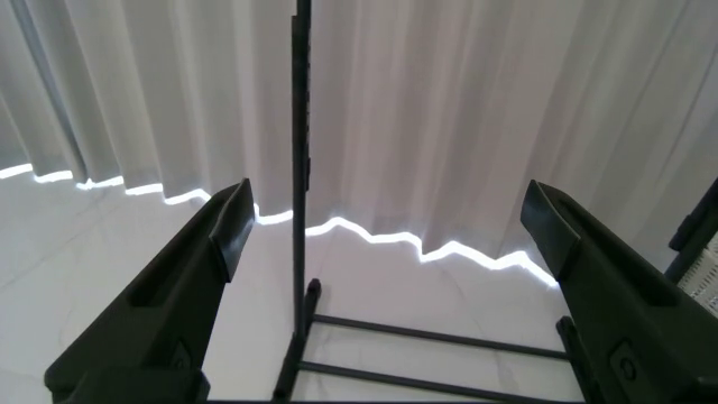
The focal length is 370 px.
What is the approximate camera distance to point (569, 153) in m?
1.086

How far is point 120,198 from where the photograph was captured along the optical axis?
1.370 metres

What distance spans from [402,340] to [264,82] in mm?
858

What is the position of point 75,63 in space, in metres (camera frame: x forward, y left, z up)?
(1.230, 0.962, 0.478)

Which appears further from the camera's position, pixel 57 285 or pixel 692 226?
pixel 57 285

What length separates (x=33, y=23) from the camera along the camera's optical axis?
1171 mm

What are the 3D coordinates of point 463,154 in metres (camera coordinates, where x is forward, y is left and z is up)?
(1.136, -0.333, 0.153)

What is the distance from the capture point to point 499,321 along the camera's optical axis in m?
1.021

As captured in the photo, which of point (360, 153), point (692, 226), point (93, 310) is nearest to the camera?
point (692, 226)

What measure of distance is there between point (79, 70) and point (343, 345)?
1.276m

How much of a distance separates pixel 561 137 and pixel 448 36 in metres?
0.442

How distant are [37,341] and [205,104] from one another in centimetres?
79.9

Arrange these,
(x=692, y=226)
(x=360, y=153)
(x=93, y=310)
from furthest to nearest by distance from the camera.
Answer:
1. (x=360, y=153)
2. (x=93, y=310)
3. (x=692, y=226)

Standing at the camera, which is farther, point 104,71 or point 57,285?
point 104,71

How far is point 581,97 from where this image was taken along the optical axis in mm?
1011

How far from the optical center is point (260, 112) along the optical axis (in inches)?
46.14

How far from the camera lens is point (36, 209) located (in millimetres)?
1271

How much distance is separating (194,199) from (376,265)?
0.762 meters

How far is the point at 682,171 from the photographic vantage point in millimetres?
1025

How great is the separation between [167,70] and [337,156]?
0.654 metres

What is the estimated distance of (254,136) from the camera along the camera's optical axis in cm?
123.3

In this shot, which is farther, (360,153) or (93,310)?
(360,153)

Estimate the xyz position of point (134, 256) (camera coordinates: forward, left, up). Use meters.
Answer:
(1.117, 0.689, -0.164)
